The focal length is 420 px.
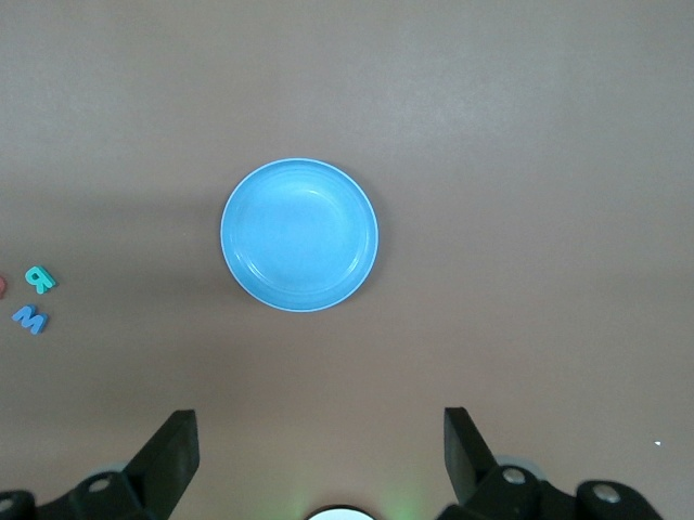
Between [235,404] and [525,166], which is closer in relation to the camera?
[525,166]

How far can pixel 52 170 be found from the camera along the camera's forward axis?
1.737ft

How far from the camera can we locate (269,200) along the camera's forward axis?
53.2 cm

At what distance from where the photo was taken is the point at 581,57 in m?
0.49

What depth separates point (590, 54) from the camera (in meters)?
0.49

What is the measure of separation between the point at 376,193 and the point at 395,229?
52 millimetres

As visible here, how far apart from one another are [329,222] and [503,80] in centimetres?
27.1

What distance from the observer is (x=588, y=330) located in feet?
1.90

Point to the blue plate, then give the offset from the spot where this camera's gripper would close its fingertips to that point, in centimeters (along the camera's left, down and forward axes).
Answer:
[300,234], offset (5.2, -9.5, 37.9)

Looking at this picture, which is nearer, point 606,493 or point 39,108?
point 606,493

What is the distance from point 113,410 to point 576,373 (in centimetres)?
68.1

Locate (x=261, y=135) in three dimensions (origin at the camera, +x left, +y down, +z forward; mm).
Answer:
(108, -155, 516)

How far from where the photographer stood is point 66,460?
64.5 cm

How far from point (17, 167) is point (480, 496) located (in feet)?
2.13

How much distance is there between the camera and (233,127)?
514mm

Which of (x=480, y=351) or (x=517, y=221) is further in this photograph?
(x=480, y=351)

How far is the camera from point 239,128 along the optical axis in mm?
514

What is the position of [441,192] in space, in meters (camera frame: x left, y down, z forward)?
(-0.117, -0.088, 0.532)
